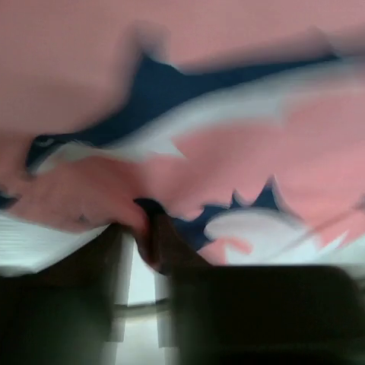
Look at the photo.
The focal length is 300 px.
Could you estimate how far the shorts @ (220, 137) is from the camera? (in mm) Just the number.
135

Could you estimate how far the spot at (198, 94) is from the camera? (in mm) Just the number.
113

Could you estimate how far the spot at (55, 267) is from the camera? (in mm) Just the number.
78

Could you estimate how far the spot at (234, 215) is from the camera? (in mm) Just the number.
196

Could you estimate how far the spot at (328, 229) is from the camera? (in mm) Just the number.
282

Could you estimate how far the spot at (156, 311) is from the camera? (in mm) Just the number.
304

Give me the depth of the spot at (200, 186). (in mm) Just the number.
158

How far is the shorts @ (220, 137) to the spot at (156, 311)? (in mm) Just the number.
232

